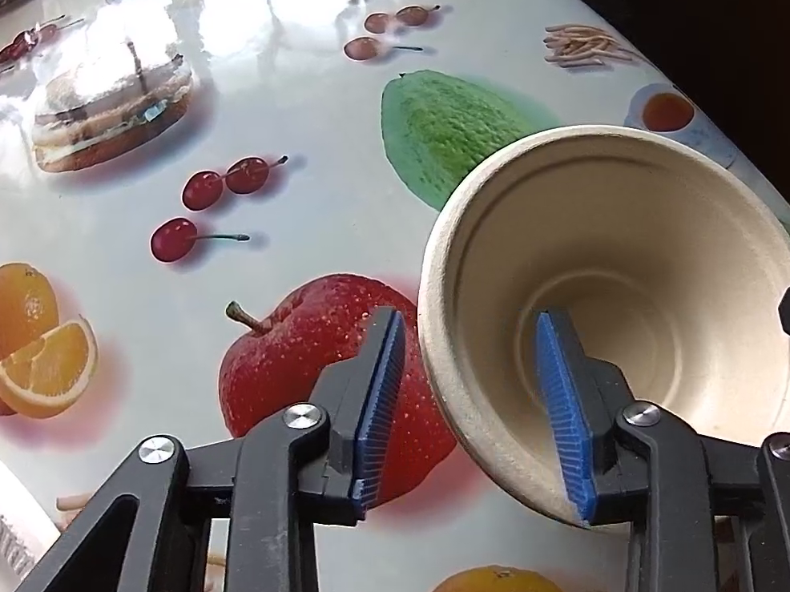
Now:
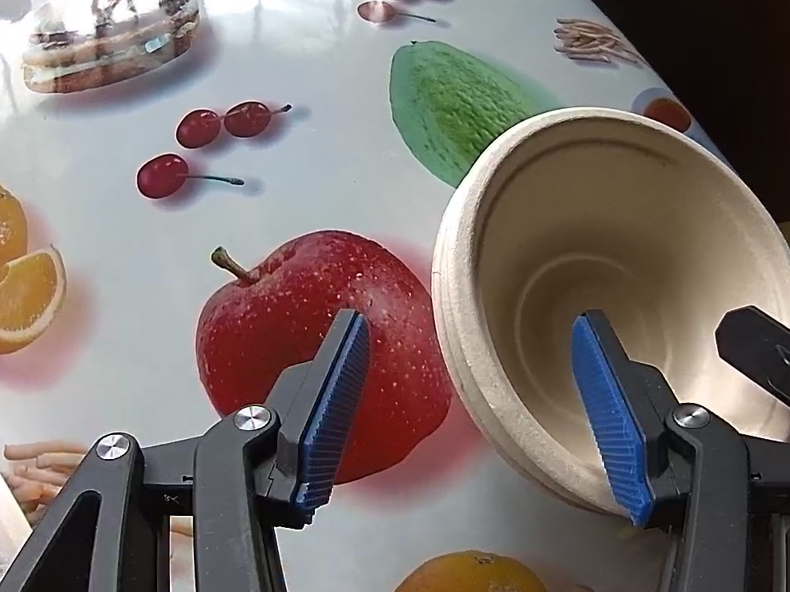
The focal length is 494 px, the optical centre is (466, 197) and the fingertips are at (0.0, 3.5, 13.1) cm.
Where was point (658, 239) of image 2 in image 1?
[652, 247]
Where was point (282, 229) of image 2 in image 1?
[289, 279]
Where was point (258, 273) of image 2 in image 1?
[270, 323]
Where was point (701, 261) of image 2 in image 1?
[699, 263]
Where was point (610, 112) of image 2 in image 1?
[587, 129]
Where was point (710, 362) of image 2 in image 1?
[720, 360]
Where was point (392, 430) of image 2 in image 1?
[406, 458]
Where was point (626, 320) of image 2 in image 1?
[628, 327]
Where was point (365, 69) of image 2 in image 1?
[357, 108]
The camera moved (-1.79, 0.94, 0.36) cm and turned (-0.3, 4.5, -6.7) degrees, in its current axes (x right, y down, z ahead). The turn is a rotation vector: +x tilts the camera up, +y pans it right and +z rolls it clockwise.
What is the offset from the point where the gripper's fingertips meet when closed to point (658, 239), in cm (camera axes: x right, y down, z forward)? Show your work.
In image 1: (652, 247)
Lens distortion: small
Without the rotation = (652, 247) rotated by (0.3, -4.5, 6.7) degrees = (602, 262)
Shift in x = 602 - 658 = -56 px
Pixels from centre = 602 - 466 = 136 px
Depth = (focal length * move right - pixels from centre * move ahead) / shift = (494 * (-1.79) - 136 * 0.36) / (-56) = (-884.26 - 48.96) / (-56) = -933.22 / (-56) = 16.7 cm
Right of the camera: about 6.9 cm
Down from the camera: about 1.5 cm
Offset = (right, down, depth) - fingertips = (6.9, 1.5, 16.7) - (0.0, 3.5, 13.1) = (6.9, -2.0, 3.6) cm
Between the fingers? no
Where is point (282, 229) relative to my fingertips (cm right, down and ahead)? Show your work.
In image 1: (289, 279)
Lens distortion: small
Without the rotation = (289, 279) rotated by (0.3, -4.5, 6.7) degrees = (235, 255)
Shift in x = 235 - 282 = -47 px
Pixels from centre = 235 - 466 = -231 px
Depth = (focal length * move right - pixels from centre * move ahead) / shift = (494 * (-1.79) - (-231) * 0.36) / (-47) = (-884.26 - (-83.16)) / (-47) = -801.1 / (-47) = 17.0 cm
Right of the camera: about -6.7 cm
Down from the camera: about 1.2 cm
Offset = (right, down, depth) - fingertips = (-6.7, 1.2, 17.0) - (0.0, 3.5, 13.1) = (-6.7, -2.3, 3.9) cm
Between the fingers? no
